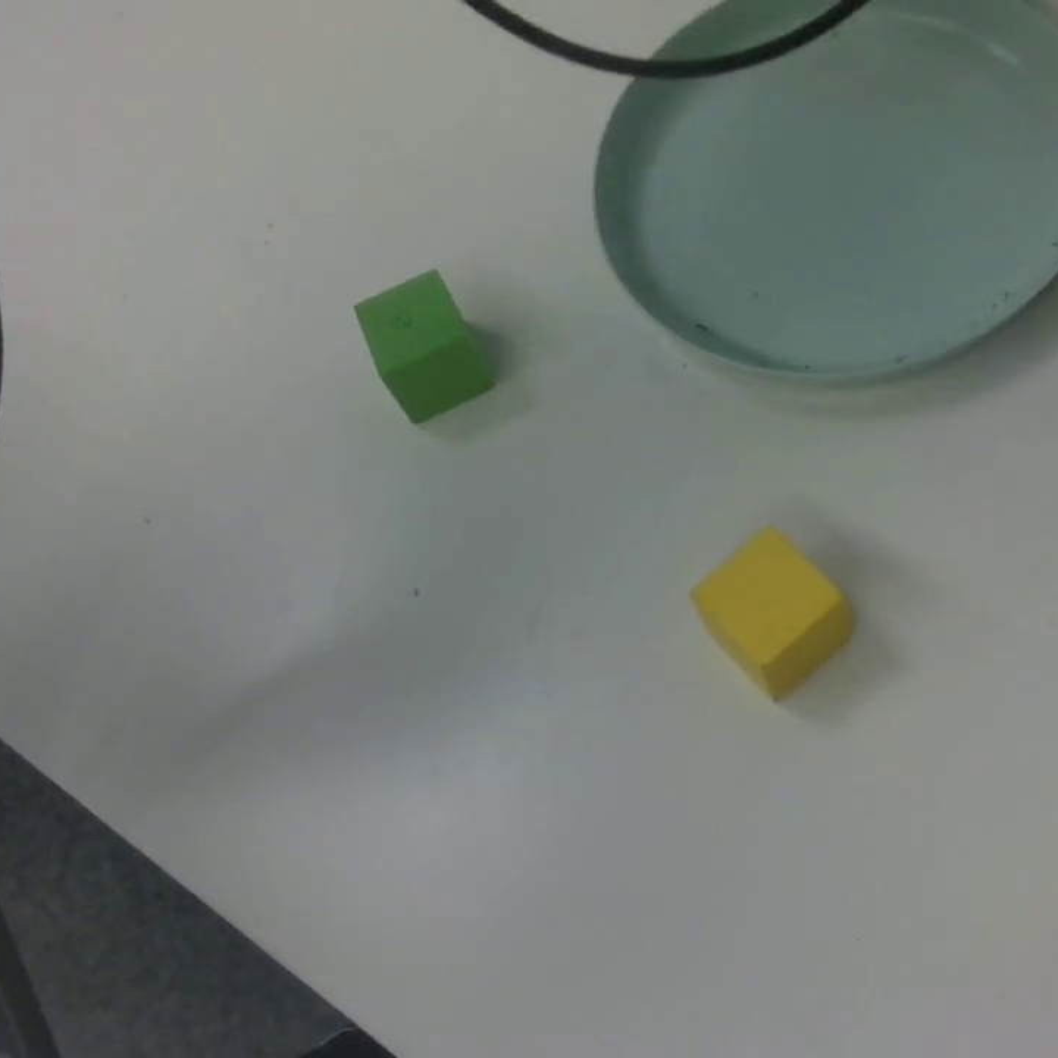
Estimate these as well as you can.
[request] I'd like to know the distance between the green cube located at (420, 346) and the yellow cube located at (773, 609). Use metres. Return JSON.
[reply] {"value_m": 0.164}
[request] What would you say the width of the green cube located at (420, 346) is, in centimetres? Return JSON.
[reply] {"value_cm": 3.7}
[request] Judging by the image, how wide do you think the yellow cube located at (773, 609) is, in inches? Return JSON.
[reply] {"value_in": 1.8}
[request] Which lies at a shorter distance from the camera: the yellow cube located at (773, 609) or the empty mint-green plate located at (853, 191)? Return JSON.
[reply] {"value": "yellow cube"}
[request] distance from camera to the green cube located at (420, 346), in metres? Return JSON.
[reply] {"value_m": 0.475}
